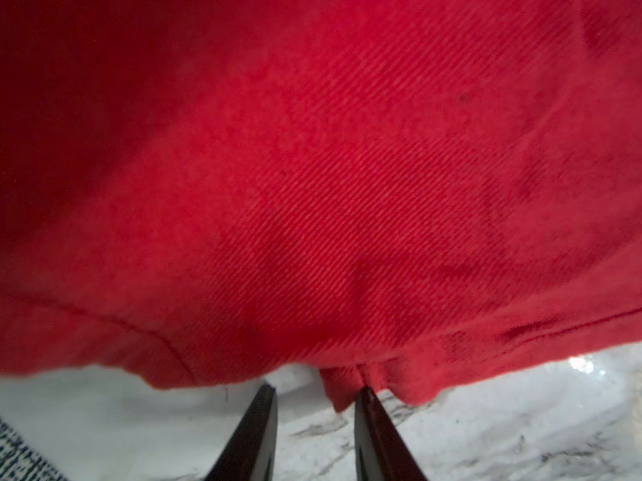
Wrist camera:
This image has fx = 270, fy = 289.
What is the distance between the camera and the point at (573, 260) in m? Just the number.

0.081

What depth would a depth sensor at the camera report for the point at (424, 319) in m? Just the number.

0.079

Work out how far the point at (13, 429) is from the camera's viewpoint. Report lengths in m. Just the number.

0.084

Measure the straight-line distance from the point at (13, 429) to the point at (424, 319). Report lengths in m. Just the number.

0.138

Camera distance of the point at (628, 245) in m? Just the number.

0.080

